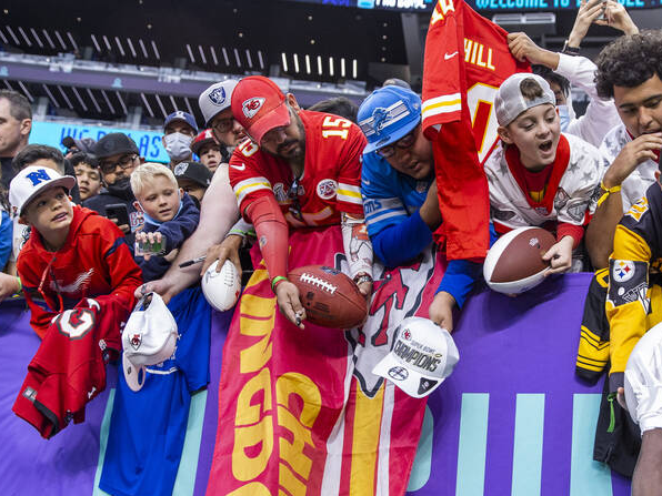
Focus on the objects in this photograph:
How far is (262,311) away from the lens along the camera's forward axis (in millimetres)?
3942

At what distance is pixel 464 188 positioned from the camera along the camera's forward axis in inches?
132

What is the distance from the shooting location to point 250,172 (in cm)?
406

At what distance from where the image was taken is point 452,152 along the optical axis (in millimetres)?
3359

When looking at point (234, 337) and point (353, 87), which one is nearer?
point (234, 337)

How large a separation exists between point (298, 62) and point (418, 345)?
27930 mm

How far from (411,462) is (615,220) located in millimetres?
1393

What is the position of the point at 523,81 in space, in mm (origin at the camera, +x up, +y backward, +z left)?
(718, -3267, -829)

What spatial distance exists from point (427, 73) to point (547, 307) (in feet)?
3.93

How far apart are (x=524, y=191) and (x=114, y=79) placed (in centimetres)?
2446

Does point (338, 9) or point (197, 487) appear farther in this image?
point (338, 9)

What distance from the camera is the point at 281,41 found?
28.1m

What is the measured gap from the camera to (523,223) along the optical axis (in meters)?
3.48

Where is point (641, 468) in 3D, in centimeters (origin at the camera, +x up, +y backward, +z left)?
(-61, -199, -85)

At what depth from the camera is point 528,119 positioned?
10.6 feet

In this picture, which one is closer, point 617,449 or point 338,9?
point 617,449

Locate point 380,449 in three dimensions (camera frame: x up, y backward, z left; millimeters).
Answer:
(-892, -3381, -220)

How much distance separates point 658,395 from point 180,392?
262 cm

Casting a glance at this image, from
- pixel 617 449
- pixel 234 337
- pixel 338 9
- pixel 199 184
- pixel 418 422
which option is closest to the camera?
pixel 617 449

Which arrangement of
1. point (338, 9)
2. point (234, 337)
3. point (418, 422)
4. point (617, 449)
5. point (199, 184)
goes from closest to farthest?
point (617, 449) → point (418, 422) → point (234, 337) → point (199, 184) → point (338, 9)

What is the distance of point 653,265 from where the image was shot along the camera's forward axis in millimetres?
2814

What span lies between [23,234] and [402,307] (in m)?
2.64

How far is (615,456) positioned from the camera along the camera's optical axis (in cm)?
272
